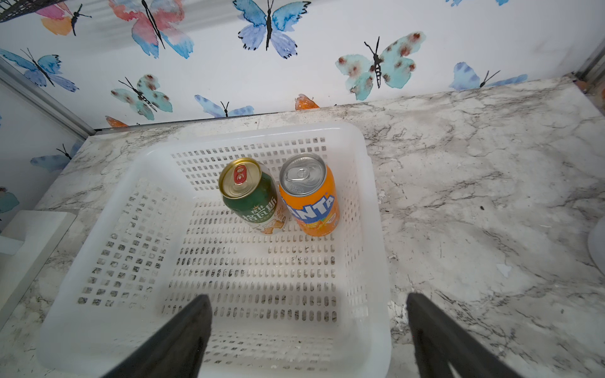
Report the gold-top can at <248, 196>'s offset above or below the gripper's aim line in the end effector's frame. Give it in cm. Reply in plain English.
The gripper's vertical error to the gold-top can at <248, 196>, expressed in its own frame, is 2.5cm down.
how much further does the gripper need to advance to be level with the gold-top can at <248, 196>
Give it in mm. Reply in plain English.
The forward offset of the gold-top can at <248, 196> from the gripper's fingertips along the gripper's pointing direction is 144mm.
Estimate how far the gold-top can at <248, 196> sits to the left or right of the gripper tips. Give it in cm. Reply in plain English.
Laterally, the gold-top can at <248, 196> lies away from the gripper tips by 6.3cm left.
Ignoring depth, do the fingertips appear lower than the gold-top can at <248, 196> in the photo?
Yes.
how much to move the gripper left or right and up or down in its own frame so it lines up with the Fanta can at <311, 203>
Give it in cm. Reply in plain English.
The in-plane displacement from the gripper axis to the Fanta can at <311, 203> amounts to 0.6cm right and 2.6cm down.
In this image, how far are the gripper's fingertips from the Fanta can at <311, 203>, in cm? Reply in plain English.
The distance separating the Fanta can at <311, 203> from the fingertips is 13.5cm.
